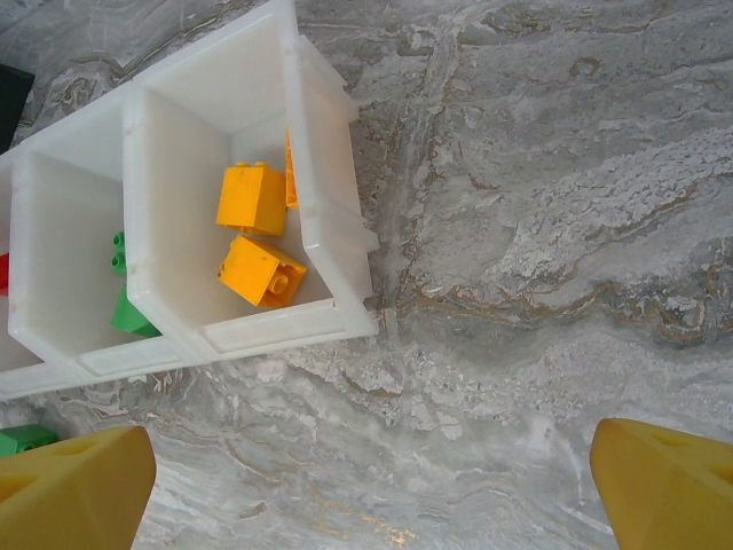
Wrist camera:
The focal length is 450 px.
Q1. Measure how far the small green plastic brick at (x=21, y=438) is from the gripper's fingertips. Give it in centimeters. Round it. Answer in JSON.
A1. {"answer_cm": 41}

